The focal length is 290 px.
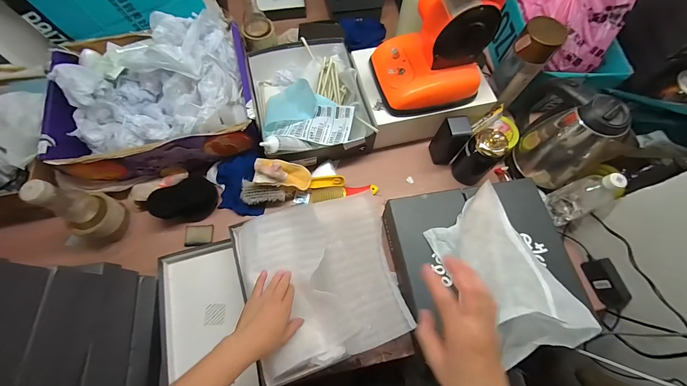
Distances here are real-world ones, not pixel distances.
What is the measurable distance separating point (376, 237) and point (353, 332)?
0.577ft

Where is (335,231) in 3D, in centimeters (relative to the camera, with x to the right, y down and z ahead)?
(-1.5, 7.2, 54.3)

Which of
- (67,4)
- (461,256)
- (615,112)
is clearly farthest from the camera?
(67,4)

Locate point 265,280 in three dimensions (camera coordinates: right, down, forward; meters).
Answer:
(-0.140, 0.158, 0.521)

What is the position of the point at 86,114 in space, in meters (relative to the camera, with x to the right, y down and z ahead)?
(-0.536, -0.164, 0.603)

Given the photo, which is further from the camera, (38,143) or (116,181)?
(116,181)

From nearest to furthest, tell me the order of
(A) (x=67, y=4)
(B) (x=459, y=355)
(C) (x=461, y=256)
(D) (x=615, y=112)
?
(B) (x=459, y=355) → (C) (x=461, y=256) → (D) (x=615, y=112) → (A) (x=67, y=4)

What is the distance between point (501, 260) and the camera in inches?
16.98

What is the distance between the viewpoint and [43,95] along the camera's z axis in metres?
0.58

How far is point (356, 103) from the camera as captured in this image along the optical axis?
28.10 inches

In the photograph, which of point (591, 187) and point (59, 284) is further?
point (591, 187)

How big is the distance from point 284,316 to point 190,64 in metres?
0.52

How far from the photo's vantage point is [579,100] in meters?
0.55

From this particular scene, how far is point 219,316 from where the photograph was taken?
579 millimetres

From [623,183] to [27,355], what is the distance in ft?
2.89

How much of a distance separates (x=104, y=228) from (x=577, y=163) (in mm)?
985

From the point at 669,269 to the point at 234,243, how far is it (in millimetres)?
789

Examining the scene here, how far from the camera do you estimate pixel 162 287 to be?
58.1 cm

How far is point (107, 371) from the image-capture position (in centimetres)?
43.6

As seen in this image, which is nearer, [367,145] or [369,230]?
[369,230]

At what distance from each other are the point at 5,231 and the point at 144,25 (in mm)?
543

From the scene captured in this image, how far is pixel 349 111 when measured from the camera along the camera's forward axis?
2.228 ft

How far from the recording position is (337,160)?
718 millimetres
